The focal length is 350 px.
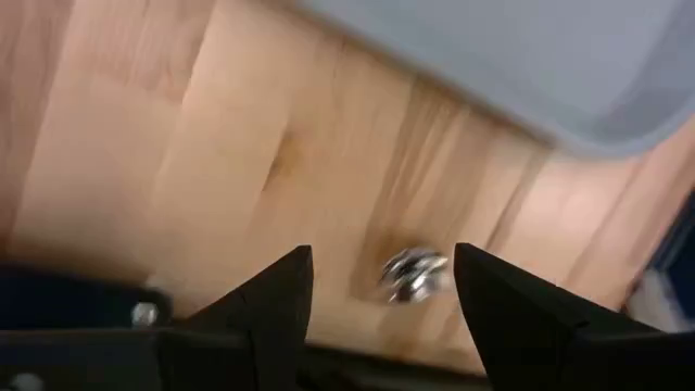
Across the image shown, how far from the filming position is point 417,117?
18.2 cm

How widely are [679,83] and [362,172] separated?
0.207 metres

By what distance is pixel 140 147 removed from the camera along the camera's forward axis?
0.510 feet

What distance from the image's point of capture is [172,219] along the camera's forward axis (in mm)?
169

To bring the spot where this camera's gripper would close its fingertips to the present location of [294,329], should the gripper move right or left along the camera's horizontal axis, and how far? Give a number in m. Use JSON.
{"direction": "left", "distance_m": 0.023}

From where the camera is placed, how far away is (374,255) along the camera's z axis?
205 mm

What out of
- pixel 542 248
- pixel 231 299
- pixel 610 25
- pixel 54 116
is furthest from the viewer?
pixel 542 248

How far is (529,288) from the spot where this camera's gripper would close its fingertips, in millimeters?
45

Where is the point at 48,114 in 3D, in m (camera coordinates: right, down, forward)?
(-0.124, -0.035, 0.143)

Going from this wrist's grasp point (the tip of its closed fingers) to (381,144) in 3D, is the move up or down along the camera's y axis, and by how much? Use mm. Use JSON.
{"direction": "up", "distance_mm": 47}

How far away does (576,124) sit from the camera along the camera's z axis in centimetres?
20.8

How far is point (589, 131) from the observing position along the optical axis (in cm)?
20.7

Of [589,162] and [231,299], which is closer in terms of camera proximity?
[231,299]

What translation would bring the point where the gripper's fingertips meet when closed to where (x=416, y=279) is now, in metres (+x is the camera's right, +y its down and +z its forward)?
(0.030, 0.030, 0.103)

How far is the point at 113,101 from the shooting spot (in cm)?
14.7

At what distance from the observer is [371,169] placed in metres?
0.186

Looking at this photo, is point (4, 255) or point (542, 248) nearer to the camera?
point (4, 255)

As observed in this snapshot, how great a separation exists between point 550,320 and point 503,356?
0.021 metres

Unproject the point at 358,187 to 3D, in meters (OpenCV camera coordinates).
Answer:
(0.004, -0.006, 0.188)

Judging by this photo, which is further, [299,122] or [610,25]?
[610,25]

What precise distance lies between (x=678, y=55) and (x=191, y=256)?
0.305 metres

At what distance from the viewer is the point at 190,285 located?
0.591ft

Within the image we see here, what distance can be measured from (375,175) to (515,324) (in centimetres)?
12.2

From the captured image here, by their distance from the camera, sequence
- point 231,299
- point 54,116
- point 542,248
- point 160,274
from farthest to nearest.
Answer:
point 542,248 > point 160,274 > point 54,116 > point 231,299

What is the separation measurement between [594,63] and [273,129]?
191 millimetres

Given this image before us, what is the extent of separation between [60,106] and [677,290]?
0.371 meters

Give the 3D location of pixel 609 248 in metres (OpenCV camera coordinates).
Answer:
(0.191, 0.036, 0.257)
